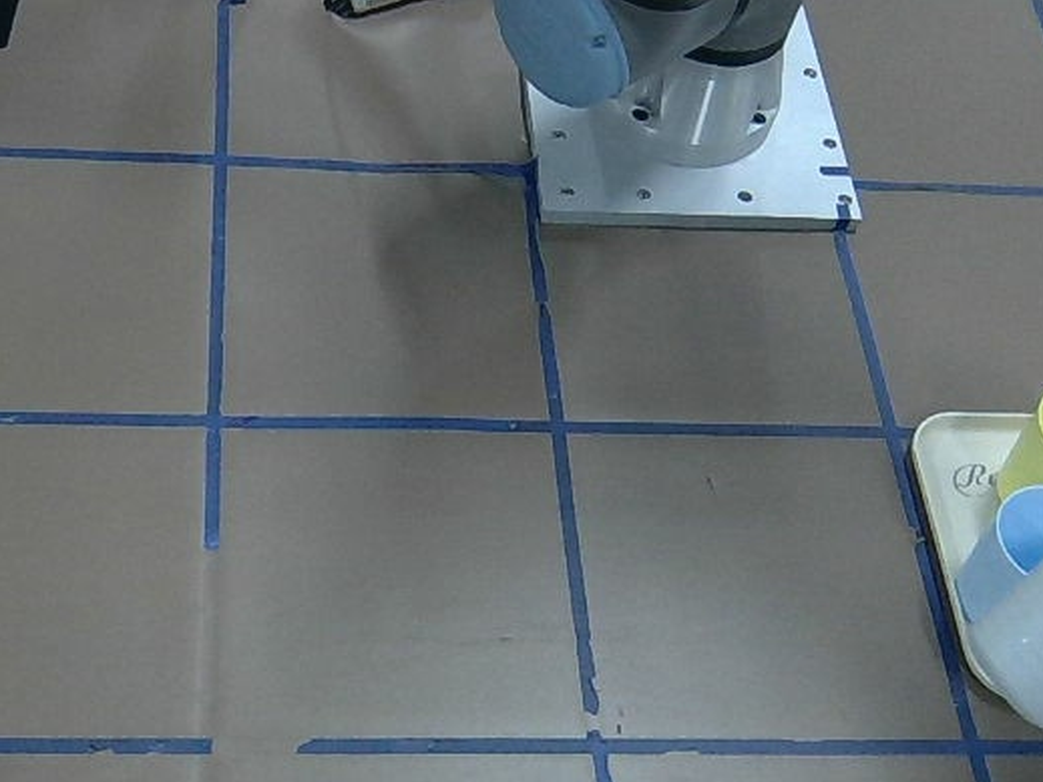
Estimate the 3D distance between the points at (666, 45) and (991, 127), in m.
0.398
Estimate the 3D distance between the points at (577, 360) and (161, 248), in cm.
31.7
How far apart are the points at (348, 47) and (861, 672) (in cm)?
63.8
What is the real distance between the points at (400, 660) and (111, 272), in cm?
37.0
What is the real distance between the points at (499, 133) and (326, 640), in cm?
46.8
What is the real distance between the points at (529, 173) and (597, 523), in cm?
31.3
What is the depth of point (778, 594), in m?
0.922
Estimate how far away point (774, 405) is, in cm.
99.7
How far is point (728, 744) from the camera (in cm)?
86.6
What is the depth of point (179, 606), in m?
0.897
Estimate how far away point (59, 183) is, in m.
1.067
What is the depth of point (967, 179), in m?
1.113
